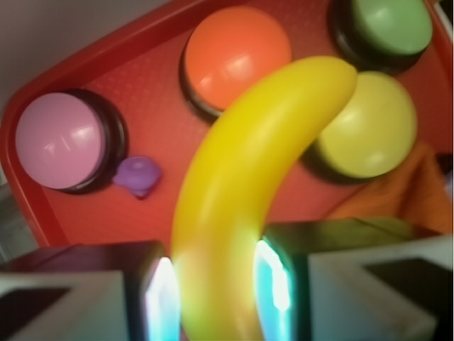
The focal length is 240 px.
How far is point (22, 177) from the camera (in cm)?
18.7
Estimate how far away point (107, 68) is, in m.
0.185
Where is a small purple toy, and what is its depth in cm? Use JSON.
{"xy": [137, 173], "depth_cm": 17.3}
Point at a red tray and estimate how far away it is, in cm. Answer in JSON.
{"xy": [130, 67], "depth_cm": 18.7}
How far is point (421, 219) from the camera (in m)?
0.158
